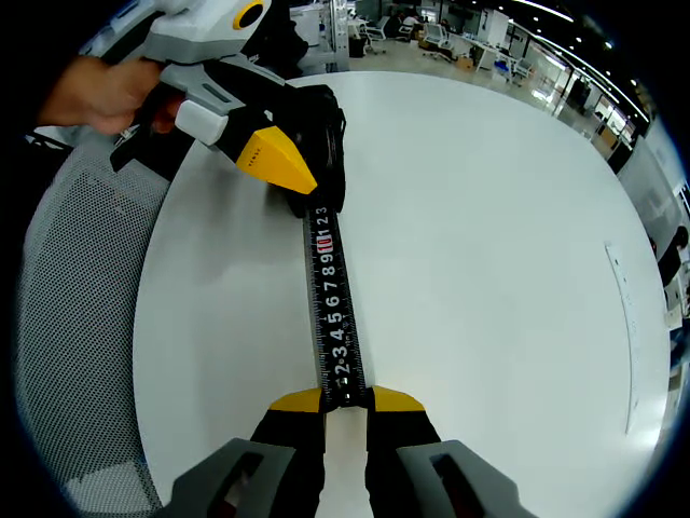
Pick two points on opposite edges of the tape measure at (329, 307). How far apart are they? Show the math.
Real size ≈ 2.2 cm
Edge pixels: (312, 310), (351, 305)
Size in the image = √((351 − 312)² + (310 − 305)²) = 39 px
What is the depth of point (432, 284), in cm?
14.5
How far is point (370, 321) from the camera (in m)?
0.14
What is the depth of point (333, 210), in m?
0.15
